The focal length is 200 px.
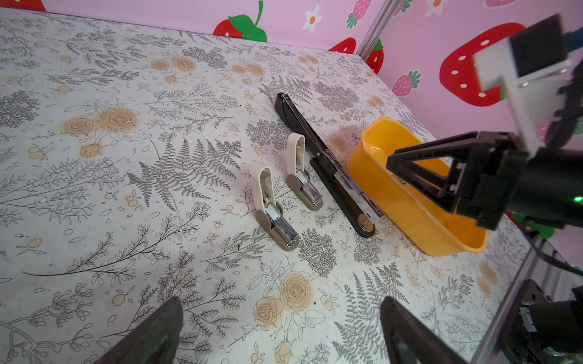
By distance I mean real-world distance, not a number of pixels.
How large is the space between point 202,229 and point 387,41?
838 mm

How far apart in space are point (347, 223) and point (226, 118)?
0.846 feet

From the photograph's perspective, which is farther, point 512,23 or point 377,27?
point 377,27

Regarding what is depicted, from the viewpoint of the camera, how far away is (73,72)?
0.29 m

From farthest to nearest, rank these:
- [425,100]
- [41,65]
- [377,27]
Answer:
1. [377,27]
2. [425,100]
3. [41,65]

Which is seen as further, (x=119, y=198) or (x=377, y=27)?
(x=377, y=27)

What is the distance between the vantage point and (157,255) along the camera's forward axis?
0.699ft

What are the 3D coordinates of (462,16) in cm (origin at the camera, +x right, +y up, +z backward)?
(47.4, 43.1, -54.0)

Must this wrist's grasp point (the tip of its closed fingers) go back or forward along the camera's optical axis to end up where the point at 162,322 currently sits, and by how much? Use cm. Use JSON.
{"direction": "back", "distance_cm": 1.7}

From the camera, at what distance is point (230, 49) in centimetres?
46.0

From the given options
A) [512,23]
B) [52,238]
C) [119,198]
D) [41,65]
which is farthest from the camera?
[512,23]

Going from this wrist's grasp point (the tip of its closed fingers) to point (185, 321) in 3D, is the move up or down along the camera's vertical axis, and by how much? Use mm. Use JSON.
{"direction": "down", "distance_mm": 65}

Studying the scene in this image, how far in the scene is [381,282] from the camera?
28.9cm

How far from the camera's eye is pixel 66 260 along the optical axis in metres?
0.19

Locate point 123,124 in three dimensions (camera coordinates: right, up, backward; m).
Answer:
(-0.215, 0.084, -0.276)

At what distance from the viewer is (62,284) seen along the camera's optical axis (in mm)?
178

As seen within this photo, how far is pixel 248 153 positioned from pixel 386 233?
0.26 metres

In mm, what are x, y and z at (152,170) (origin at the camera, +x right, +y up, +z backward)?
(-164, 24, -257)

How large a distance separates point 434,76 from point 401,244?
1.837 ft

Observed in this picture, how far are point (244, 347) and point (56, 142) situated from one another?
0.30 meters

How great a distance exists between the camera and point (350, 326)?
9.61 inches

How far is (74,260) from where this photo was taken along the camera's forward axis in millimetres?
189

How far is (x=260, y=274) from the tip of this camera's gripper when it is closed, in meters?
0.15

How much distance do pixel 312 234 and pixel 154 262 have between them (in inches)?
7.52

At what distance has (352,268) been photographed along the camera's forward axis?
28.4 cm

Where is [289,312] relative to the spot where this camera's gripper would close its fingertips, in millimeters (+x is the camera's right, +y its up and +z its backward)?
(8, -77, -135)
